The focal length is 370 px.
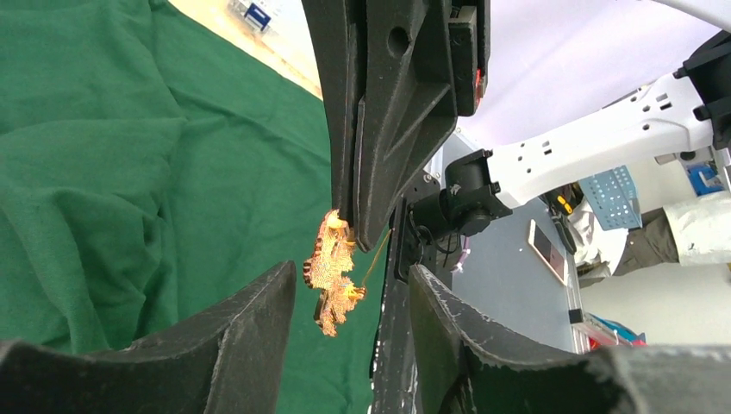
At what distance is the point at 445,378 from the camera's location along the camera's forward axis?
7.8cm

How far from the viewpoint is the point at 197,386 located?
62 mm

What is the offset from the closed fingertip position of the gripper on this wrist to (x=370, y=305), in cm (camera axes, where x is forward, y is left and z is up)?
(29.6, -0.7, -9.1)

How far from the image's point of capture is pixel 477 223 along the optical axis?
0.45m

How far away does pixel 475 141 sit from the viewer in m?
0.79

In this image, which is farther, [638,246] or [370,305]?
[638,246]

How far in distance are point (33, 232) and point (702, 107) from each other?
1.555 feet

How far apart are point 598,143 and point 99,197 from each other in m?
0.42

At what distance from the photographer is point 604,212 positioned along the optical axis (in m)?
0.96

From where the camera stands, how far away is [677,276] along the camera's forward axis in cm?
205.8

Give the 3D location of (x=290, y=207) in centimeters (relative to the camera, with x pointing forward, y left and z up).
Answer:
(41.5, 8.9, 0.1)

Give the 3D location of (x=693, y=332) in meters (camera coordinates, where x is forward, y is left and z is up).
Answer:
(1.918, -1.686, -0.645)

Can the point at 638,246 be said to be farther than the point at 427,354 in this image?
Yes

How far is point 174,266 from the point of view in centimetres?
28.6

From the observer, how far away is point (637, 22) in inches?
21.64

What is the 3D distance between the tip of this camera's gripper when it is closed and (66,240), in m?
0.14

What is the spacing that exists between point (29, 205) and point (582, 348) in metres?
0.89

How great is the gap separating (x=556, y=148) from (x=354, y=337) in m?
0.30

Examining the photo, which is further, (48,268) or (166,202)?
(166,202)

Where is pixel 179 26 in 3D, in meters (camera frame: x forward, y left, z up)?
(0.401, 0.208, 0.199)

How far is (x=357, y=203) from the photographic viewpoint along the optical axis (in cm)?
14.8

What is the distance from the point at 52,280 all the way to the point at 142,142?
0.12 metres

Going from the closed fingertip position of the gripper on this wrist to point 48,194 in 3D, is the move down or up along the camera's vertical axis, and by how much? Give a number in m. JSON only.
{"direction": "up", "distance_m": 0.031}

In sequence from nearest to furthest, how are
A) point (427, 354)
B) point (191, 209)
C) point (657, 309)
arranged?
point (427, 354) → point (191, 209) → point (657, 309)

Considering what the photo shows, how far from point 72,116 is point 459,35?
0.30 meters

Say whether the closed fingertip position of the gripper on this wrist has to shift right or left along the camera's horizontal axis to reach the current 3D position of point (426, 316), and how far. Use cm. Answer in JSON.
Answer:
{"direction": "right", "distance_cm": 2.2}

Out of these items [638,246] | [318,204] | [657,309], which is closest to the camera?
[318,204]
